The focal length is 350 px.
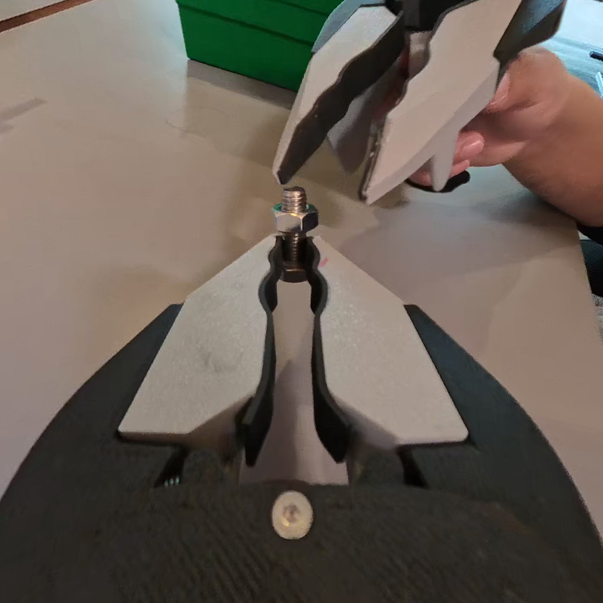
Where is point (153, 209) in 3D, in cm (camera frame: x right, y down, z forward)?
(-10.3, -6.6, 23.6)

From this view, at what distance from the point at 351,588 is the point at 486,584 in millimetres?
17

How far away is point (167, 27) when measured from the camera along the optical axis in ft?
1.272

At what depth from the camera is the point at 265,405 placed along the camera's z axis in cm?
7.7

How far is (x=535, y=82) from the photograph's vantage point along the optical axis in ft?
0.616

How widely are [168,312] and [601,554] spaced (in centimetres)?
9.2

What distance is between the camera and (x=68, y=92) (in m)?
0.291

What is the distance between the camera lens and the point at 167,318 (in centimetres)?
9.0

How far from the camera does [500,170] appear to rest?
0.334 metres

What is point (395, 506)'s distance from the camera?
0.177 ft

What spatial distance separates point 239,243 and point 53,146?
0.544ft

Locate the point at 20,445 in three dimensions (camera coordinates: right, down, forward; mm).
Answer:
(-121, 60, 155)

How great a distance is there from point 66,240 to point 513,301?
0.296 meters

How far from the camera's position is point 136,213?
231mm

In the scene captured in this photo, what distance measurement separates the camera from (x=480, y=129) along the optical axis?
215 mm

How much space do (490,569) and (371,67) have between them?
0.556ft

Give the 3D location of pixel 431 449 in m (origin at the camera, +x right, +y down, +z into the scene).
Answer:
(0.023, 0.026, 0.065)
